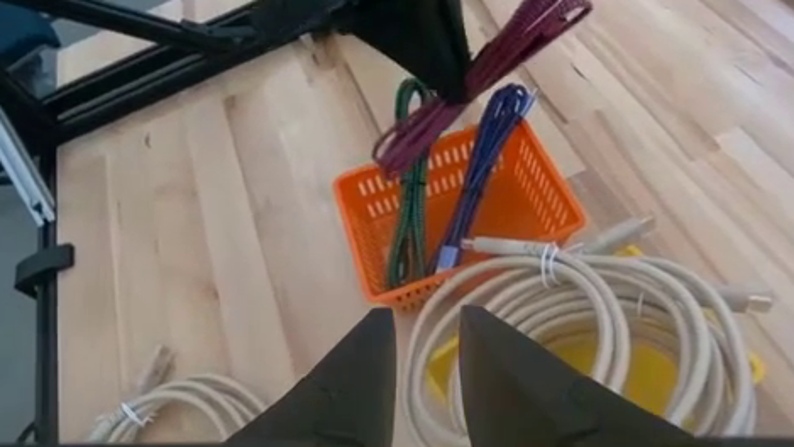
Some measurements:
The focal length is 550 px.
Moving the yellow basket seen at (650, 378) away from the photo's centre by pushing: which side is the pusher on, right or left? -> left
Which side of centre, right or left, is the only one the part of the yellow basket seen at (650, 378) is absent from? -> left
